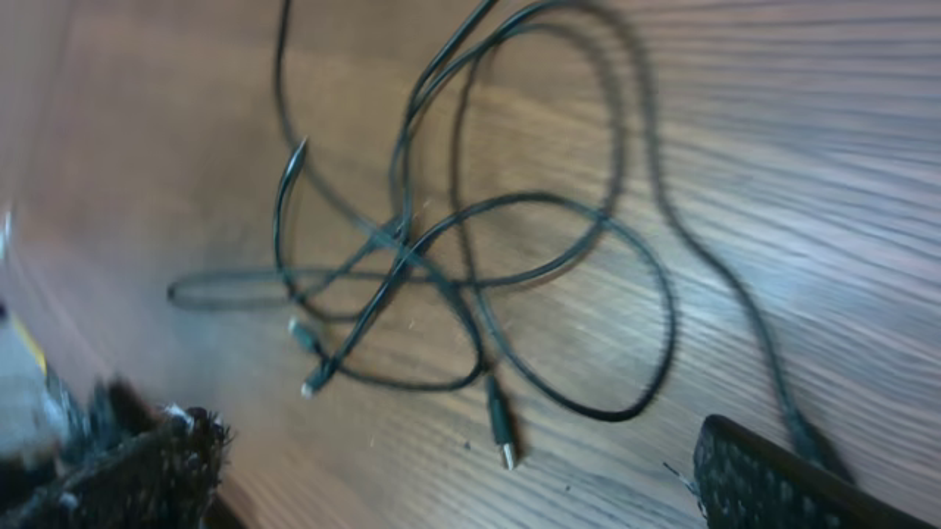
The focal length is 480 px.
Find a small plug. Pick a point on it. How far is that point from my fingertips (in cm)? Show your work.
Where the fingertips would meet: pixel (465, 437), depth: about 9.5 cm
Small plug: pixel (502, 423), depth: about 26.3 cm
Forward = object depth - fingertip depth = 26.3 - 9.5 = 16.8 cm
Right of the fingertips: about 2.0 cm
Down from the fingertips: about 5.4 cm
Distance = sqrt(forward^2 + right^2 + down^2) = sqrt(16.8^2 + 2.0^2 + 5.4^2) = 17.8 cm
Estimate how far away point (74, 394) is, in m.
0.537
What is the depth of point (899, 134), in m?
0.197
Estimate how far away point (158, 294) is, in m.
0.471
